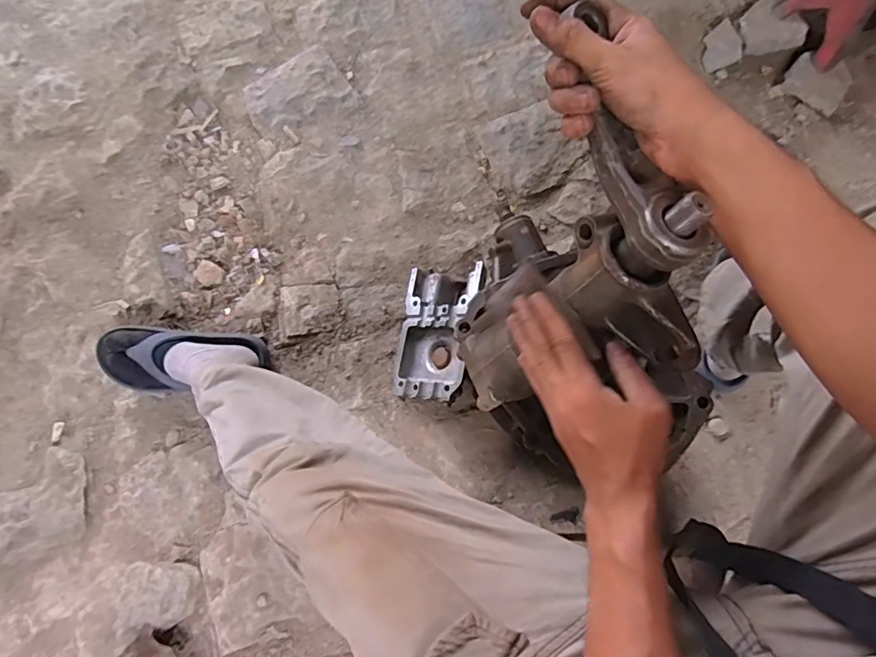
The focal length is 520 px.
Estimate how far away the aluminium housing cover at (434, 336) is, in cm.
83.8
